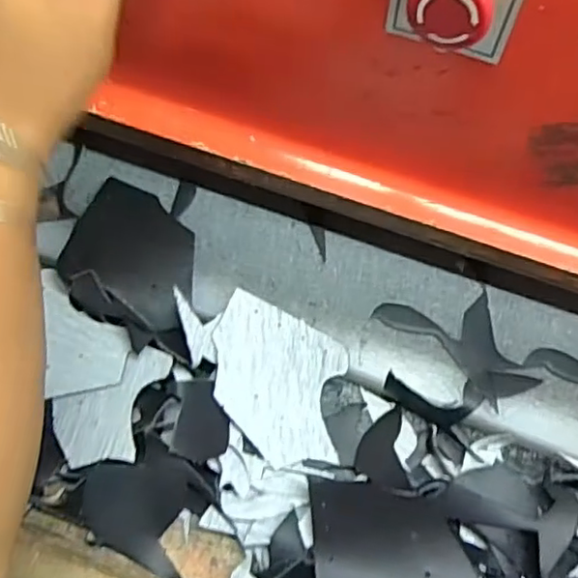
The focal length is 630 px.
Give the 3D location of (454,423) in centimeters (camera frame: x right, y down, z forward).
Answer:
(12.4, 10.2, 46.5)

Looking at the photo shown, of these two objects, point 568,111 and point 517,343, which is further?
point 517,343

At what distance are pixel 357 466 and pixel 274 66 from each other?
287 mm

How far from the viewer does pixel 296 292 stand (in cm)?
49.4

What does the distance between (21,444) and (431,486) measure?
27.6 cm

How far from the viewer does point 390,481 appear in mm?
450

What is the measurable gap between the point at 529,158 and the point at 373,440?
22.1 centimetres

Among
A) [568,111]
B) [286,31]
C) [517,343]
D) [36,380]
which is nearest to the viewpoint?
[36,380]

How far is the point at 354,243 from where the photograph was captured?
511 mm

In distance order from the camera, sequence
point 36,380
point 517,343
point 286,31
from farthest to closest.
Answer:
point 517,343 > point 286,31 > point 36,380

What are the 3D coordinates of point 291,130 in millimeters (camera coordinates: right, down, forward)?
(1, -109, 469)

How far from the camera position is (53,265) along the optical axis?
19.20 inches

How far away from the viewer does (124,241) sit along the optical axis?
50.5 centimetres

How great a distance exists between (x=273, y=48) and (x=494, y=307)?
0.244 m

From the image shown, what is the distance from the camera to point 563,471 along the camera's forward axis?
0.456 meters

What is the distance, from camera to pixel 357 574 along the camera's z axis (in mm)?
388

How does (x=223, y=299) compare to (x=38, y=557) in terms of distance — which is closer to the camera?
(x=38, y=557)

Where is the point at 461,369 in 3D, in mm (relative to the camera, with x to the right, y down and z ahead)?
(128, 61, 467)

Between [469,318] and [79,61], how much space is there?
327 millimetres

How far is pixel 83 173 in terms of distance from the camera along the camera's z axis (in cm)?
52.8

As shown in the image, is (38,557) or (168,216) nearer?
(38,557)

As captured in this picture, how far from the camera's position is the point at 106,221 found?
51.2cm

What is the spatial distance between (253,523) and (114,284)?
205 millimetres
